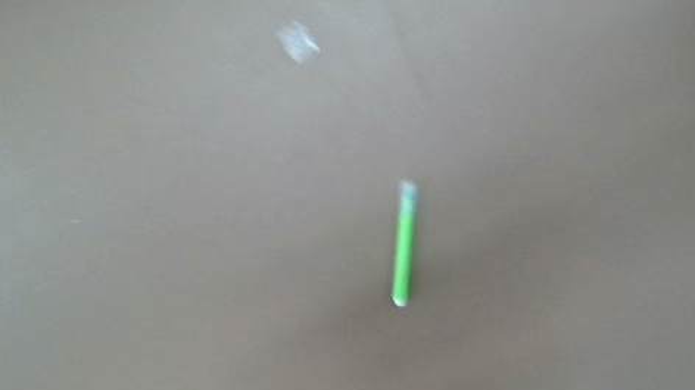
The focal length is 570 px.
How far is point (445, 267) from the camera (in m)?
0.612
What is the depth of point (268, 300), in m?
0.622
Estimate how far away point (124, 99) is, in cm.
57.3
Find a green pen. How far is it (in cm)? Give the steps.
Pixel: (402, 242)
Endpoints: (399, 306), (409, 182)
Size in the image = sqrt((409 - 399)^2 + (306 - 182)^2) = 124 px
Physical size ≈ 13.5 cm
Depth = focal length * physical size / size in the image = 570 * 13.5 / 124 = 62.1 cm
